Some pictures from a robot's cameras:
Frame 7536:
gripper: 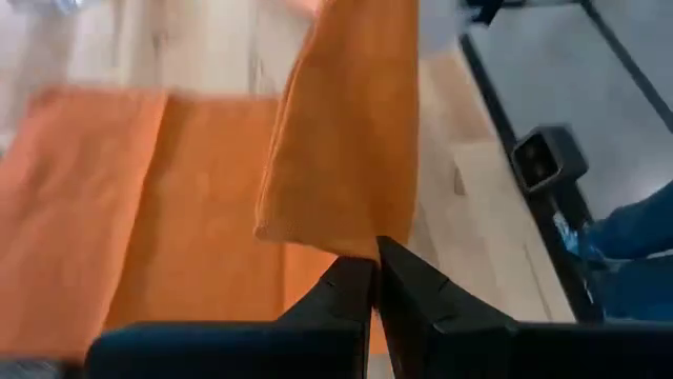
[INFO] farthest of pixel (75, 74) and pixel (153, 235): pixel (75, 74)
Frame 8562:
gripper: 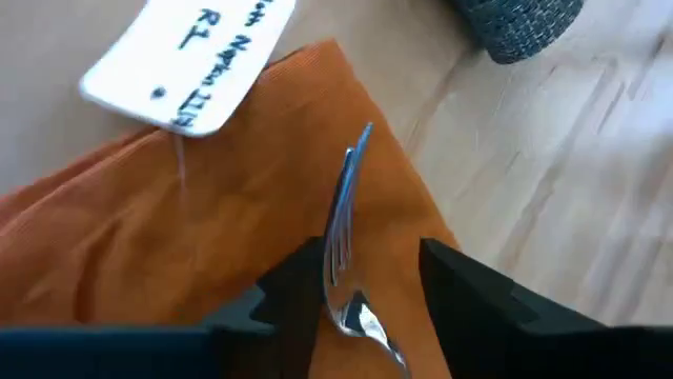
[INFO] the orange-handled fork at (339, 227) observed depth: 114 mm
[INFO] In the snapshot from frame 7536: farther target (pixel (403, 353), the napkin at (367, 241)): the napkin at (367, 241)
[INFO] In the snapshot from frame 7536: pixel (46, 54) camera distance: 332 mm
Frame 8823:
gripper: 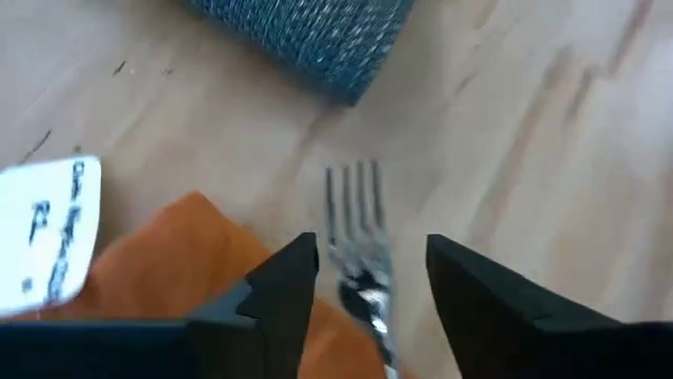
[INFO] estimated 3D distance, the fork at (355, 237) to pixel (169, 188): 77 mm
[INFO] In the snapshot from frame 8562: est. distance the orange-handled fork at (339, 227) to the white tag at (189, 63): 65 mm
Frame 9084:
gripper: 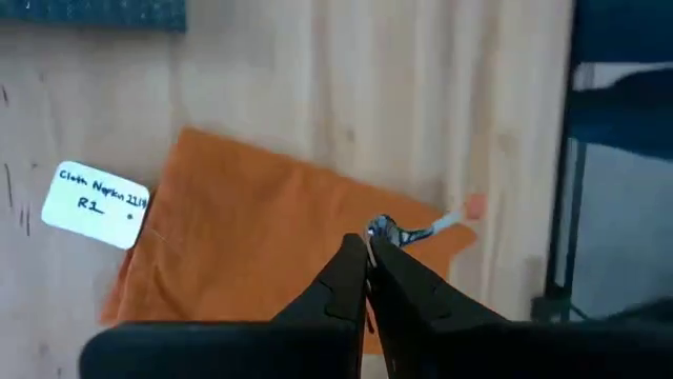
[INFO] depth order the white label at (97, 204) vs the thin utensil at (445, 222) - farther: the thin utensil
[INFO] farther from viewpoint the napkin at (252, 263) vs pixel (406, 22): pixel (406, 22)
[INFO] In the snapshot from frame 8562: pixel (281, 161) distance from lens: 105 mm
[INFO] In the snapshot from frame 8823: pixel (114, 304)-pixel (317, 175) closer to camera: pixel (114, 304)
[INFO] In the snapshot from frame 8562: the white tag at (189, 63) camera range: 90 mm
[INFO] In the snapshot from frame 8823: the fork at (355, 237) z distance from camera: 146 mm
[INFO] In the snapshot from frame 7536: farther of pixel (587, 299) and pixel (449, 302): pixel (587, 299)
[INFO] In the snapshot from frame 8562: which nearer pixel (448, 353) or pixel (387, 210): pixel (448, 353)
